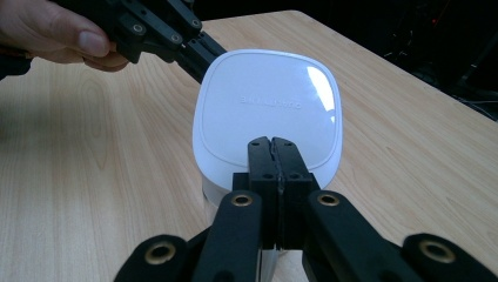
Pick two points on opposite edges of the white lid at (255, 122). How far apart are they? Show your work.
Real size ~ 7.1 cm
Edge pixels: (193, 132), (339, 109)
Size in pixels = sqrt((339 - 193)**2 + (132 - 109)**2) = 148 px
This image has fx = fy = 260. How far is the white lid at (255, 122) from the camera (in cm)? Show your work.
Distance = focal length * real size / size in pixels = 260 * 7.1 / 148 = 12.5 cm
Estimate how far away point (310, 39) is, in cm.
50.3
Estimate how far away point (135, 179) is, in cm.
24.5
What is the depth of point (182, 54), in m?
0.180
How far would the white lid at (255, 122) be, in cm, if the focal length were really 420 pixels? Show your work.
Distance = focal length * real size / size in pixels = 420 * 7.1 / 148 = 20.1 cm
